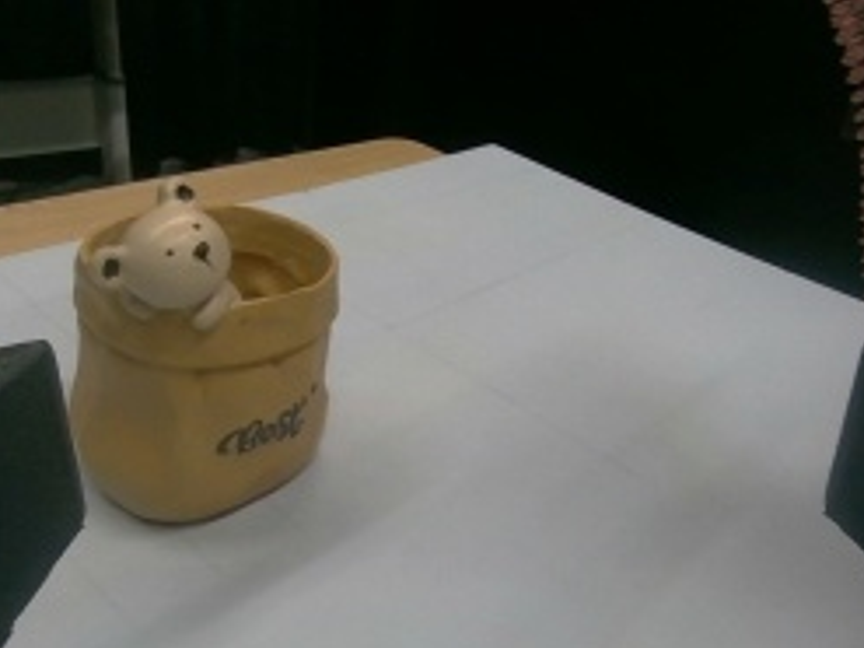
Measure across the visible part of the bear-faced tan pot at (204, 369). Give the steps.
True size ~ 7.4 cm
Opposite edges: (79, 349), (328, 356)
Apparent size = sqrt((328 - 79)**2 + (356 - 349)**2) = 249 px
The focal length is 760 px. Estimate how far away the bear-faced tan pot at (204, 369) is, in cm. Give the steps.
Distance from the camera = focal length * true size / apparent size = 760 * 7.4 / 249 = 22.6 cm
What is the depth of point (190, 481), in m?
0.229
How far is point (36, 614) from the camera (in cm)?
20.9
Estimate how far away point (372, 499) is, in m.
0.268
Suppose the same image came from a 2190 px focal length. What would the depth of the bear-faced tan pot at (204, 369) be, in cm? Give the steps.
Distance from the camera = focal length * true size / apparent size = 2190 * 7.4 / 249 = 65.1 cm
